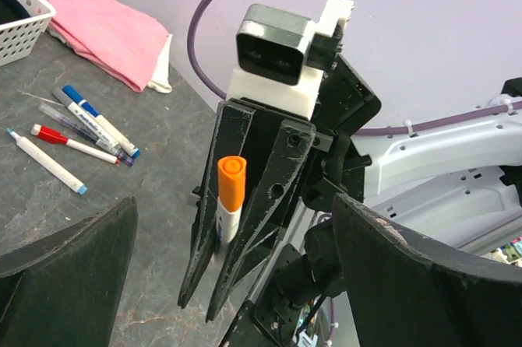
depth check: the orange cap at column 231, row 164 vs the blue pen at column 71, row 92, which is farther The blue pen.
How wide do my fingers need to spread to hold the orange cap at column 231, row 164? Approx. 1.2 centimeters.
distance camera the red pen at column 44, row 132 Approx. 40.6 centimeters.
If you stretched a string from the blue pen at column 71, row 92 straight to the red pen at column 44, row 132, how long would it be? Approx. 9.9 centimeters.
